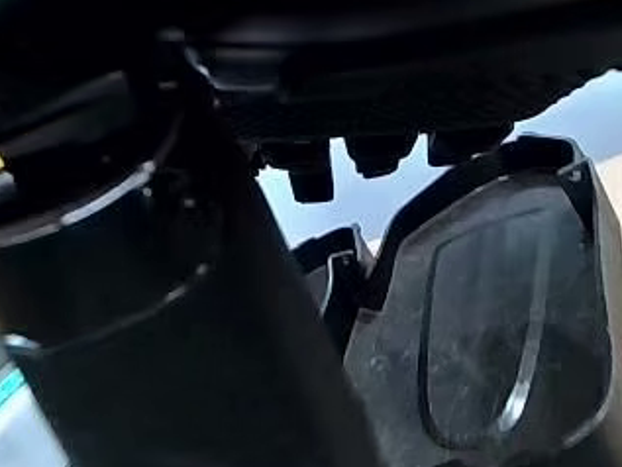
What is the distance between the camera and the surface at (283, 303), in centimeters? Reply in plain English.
From the lens, the surface at (283, 303) is about 6 cm away.

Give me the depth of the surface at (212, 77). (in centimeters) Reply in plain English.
Along the camera's viewing axis, the surface at (212, 77) is 6 cm out.

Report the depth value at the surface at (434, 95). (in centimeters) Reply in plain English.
The surface at (434, 95) lies at roughly 7 cm from the camera.

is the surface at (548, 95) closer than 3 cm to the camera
No

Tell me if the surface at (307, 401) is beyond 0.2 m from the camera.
No

